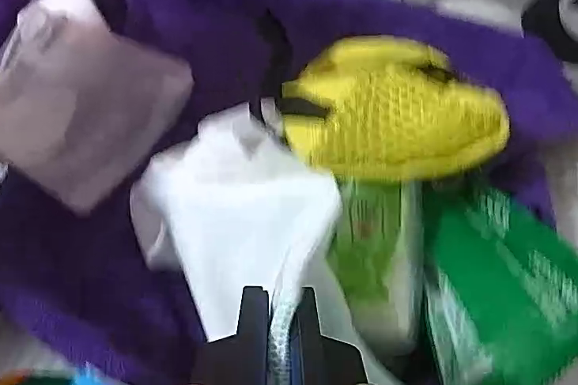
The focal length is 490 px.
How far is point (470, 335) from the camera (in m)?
0.122
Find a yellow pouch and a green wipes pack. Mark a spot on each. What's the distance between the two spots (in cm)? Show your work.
Yellow pouch: at (387, 107), depth ~ 12.7 cm
Green wipes pack: at (515, 303), depth ~ 11.9 cm
Offset in the image plane ~ 6.4 cm
Depth offset = 12.7 - 11.9 = 0.8 cm
Distance = sqrt(offset in the image plane**2 + depth offset**2) = sqrt(6.4**2 + 0.8**2) = 6.4 cm
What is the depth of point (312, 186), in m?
0.124
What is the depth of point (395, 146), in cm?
12.6
